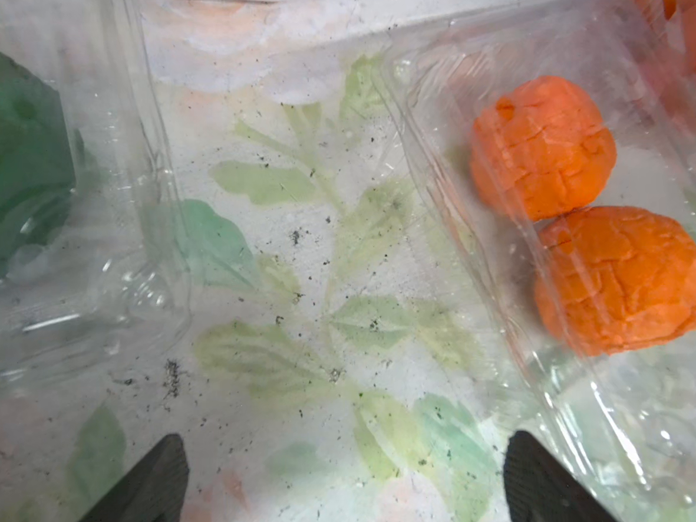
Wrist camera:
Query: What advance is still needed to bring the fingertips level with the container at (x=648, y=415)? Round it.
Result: ~8 cm
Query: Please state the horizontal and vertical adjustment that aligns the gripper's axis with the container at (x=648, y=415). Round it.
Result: right 15 cm; down 8 cm
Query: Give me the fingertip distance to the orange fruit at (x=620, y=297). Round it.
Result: ~13 cm
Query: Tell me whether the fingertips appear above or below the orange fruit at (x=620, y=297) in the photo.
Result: below
